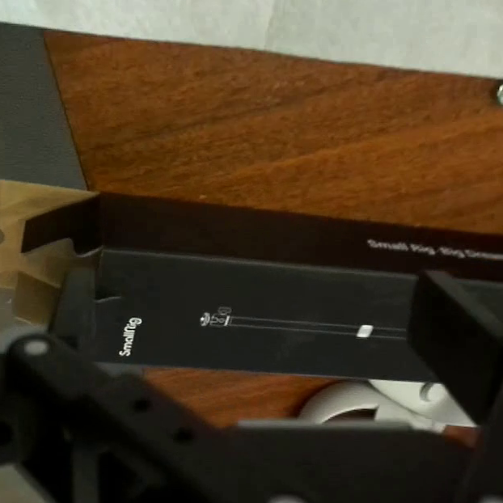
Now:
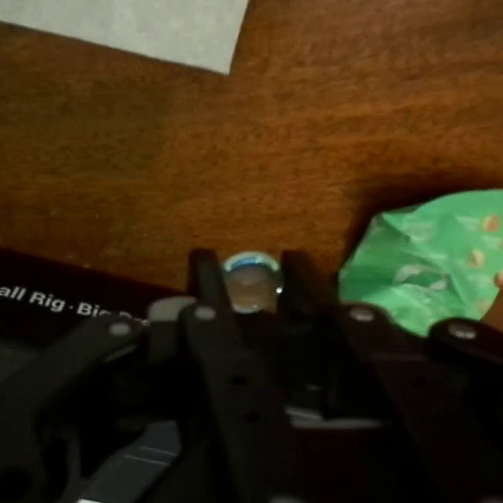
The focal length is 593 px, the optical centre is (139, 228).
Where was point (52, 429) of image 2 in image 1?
on the gripper
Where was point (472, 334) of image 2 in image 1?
on the gripper
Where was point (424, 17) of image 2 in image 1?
out of view
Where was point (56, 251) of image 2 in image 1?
[398, 218]
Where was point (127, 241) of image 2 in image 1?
[449, 203]
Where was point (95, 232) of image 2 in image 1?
[428, 200]
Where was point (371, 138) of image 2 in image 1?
out of view
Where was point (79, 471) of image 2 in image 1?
on the gripper
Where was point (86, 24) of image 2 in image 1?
[457, 62]
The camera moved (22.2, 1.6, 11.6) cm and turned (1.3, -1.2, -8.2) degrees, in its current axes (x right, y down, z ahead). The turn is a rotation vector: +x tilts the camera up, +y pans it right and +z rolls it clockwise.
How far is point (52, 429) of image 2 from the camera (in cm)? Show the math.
Match in image 1: it moves with the camera, so can't triangulate
Estimated depth ~ 9.5 cm
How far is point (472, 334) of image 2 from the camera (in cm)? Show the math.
Match in image 1: it moves with the camera, so can't triangulate
Estimated depth ~ 11.8 cm
